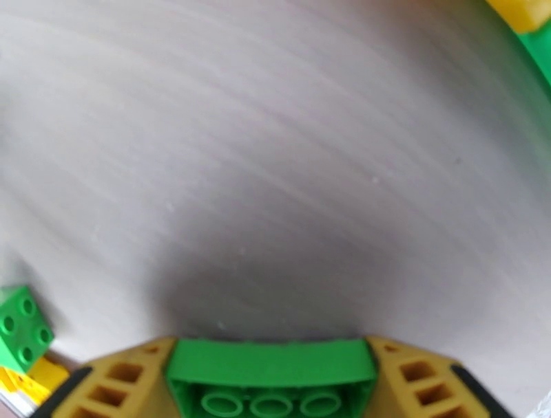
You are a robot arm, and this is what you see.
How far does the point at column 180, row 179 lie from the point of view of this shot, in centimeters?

7.7 cm.

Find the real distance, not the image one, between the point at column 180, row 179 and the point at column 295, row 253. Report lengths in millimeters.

39 mm.

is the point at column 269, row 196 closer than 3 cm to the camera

No.

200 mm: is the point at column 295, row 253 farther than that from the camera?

No.

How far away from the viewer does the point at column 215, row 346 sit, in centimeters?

8.1 cm.

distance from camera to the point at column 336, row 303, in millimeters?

88 mm.

